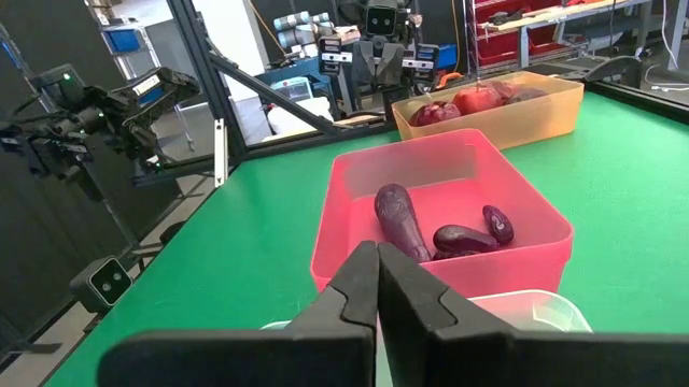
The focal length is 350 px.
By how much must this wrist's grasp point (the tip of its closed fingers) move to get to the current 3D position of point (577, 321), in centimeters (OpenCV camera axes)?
(10.5, 4.4, 6.3)

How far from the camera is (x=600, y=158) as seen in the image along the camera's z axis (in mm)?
436

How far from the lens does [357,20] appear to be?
54.0 cm

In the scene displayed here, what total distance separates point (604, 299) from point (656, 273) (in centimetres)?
5.1

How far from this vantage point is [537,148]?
0.501m

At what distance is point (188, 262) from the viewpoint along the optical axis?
44.1 centimetres

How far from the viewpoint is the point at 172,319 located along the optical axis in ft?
1.144

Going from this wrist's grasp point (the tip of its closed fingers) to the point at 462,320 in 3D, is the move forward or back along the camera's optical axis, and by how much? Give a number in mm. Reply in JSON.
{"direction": "back", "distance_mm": 49}

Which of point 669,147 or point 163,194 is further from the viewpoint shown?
point 163,194

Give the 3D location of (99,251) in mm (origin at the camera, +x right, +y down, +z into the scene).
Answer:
(-1647, 368, 2309)

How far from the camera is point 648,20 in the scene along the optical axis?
9.651 ft

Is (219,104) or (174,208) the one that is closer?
(219,104)

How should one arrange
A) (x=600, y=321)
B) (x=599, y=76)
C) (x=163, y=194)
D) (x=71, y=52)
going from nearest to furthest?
(x=600, y=321) < (x=599, y=76) < (x=71, y=52) < (x=163, y=194)

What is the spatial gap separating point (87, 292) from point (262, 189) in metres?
0.297

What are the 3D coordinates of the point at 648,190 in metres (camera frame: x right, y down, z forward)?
(0.314, -0.005, 0.358)

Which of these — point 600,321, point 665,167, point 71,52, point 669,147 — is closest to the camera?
point 600,321

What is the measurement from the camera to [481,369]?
0.043 m

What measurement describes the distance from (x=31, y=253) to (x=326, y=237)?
2365 mm

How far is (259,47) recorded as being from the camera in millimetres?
3471

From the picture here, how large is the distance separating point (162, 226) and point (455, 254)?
297.1 centimetres

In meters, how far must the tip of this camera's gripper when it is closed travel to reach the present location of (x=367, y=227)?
0.307

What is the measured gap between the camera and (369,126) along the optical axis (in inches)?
29.39

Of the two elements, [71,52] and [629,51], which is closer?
[71,52]

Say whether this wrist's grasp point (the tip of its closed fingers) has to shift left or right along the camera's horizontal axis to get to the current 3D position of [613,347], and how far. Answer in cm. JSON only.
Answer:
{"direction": "right", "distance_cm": 1.7}

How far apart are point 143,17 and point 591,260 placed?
4.433 meters

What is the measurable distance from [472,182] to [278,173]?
0.363m

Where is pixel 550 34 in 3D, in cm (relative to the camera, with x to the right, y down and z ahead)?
(194.5, -153.4, 328.2)
